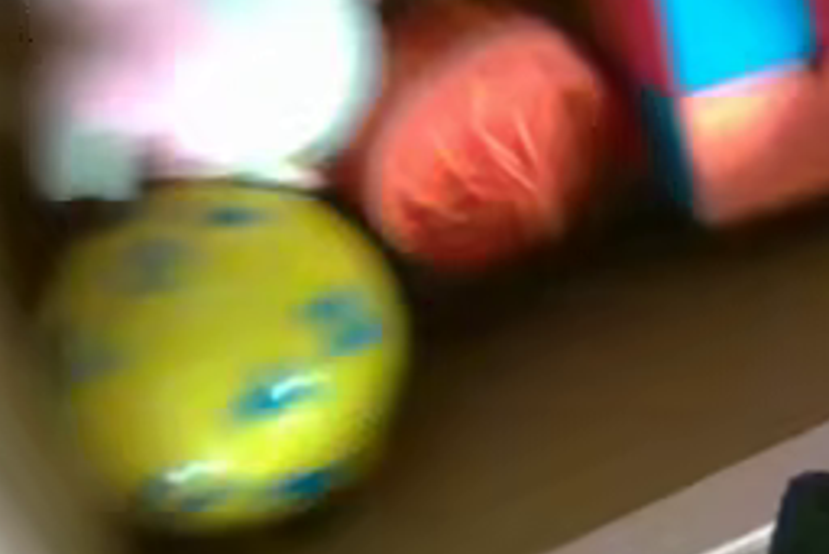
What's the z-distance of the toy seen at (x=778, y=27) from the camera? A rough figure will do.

7 in

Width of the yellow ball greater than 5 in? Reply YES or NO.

NO

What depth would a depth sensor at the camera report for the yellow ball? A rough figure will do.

7 in

